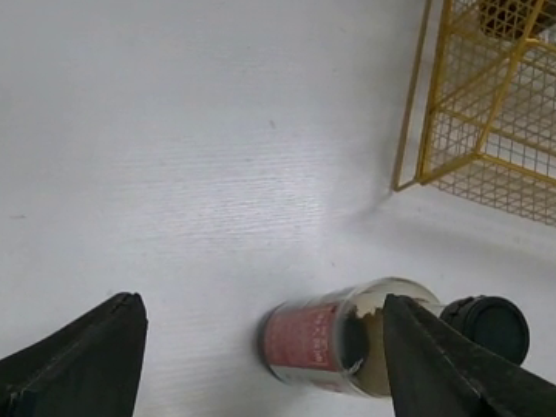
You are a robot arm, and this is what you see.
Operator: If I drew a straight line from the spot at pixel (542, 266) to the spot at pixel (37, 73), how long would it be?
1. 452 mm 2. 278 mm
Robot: 1
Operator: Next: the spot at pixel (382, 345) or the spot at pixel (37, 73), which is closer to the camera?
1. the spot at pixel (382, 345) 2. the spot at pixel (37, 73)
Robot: 1
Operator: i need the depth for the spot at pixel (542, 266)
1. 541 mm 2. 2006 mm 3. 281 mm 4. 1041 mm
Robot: 1
